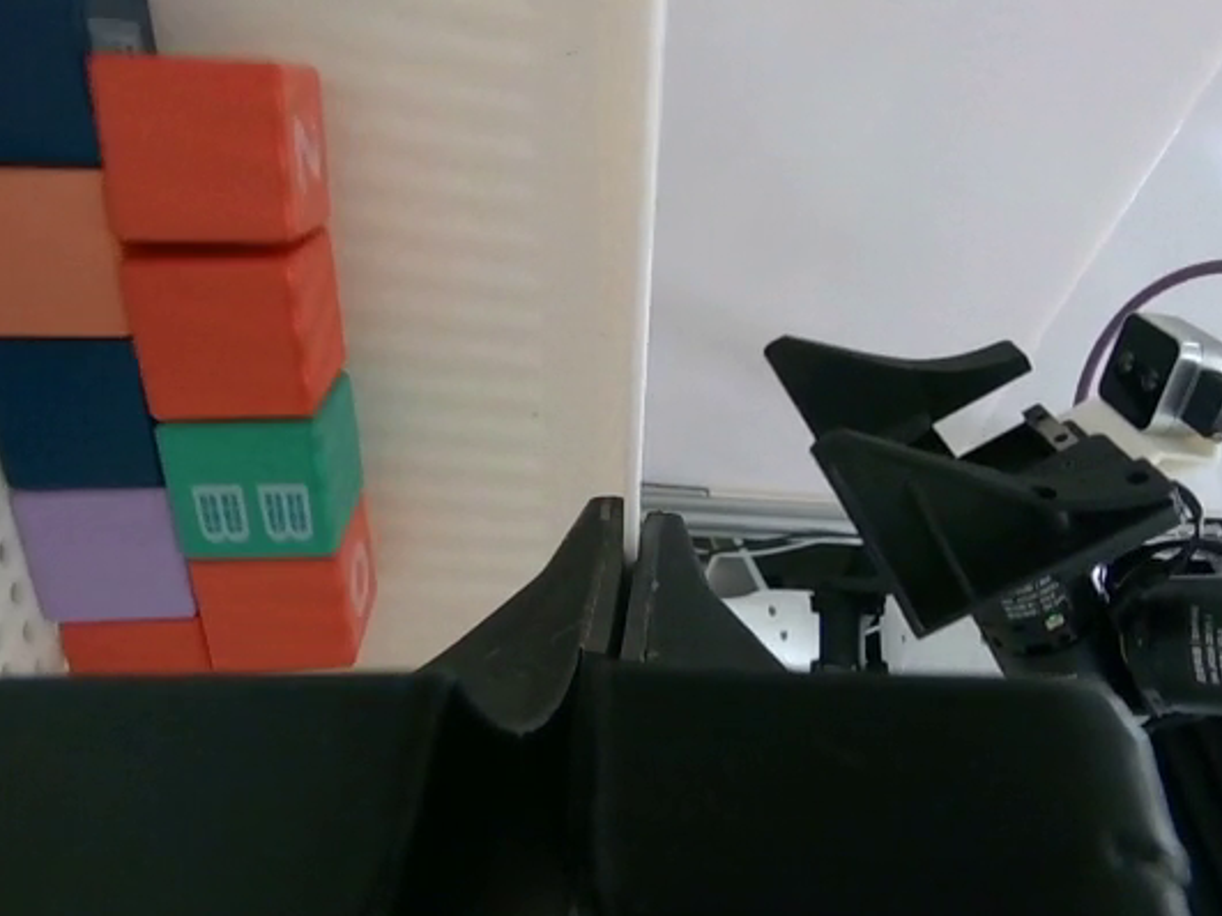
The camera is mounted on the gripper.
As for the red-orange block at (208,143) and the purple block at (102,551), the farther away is the purple block.
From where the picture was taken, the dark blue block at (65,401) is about 0.199m away.
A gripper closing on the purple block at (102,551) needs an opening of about 0.035m.
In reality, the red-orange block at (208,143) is 0.042m wide.
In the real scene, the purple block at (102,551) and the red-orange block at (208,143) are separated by 0.104m, point to point.
